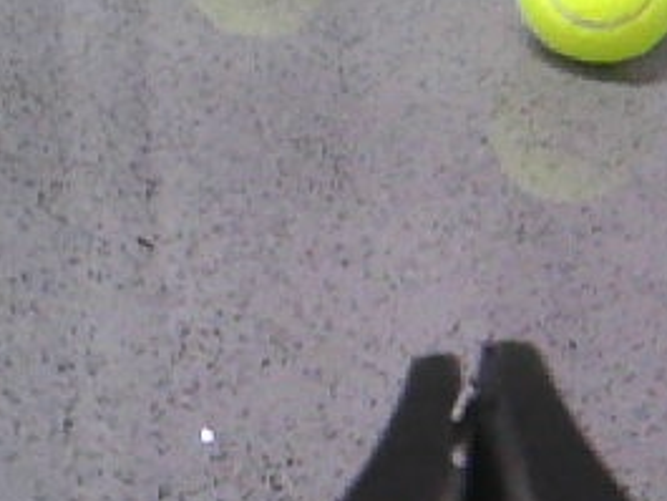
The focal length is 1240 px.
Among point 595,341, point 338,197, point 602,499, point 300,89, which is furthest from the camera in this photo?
point 300,89

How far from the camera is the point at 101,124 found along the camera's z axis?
1.312ft

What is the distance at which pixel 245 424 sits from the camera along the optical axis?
11.75 inches

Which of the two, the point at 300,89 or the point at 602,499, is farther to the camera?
the point at 300,89

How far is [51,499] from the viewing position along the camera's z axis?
0.277 m

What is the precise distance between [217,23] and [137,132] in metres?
0.084

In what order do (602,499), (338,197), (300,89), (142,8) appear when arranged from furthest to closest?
(142,8) > (300,89) > (338,197) > (602,499)

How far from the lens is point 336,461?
291mm

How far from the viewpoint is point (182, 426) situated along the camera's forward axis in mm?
296

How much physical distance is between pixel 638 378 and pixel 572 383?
0.061 ft

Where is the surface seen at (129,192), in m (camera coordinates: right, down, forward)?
(-0.059, -0.017, 0.370)

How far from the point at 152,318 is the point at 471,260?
92 millimetres

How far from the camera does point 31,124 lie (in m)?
0.396

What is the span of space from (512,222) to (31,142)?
0.483 ft

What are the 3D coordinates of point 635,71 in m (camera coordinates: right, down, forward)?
(0.117, -0.069, 0.470)

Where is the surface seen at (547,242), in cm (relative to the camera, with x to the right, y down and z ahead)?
(6.4, -0.2, 36.9)

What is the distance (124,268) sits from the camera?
0.342 m

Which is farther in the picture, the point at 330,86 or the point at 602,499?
the point at 330,86

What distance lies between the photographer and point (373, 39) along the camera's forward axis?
1.537 feet

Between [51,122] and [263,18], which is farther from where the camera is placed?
[263,18]

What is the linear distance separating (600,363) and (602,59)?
0.171 metres

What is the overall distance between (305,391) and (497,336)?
0.183 feet

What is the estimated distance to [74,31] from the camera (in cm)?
44.9
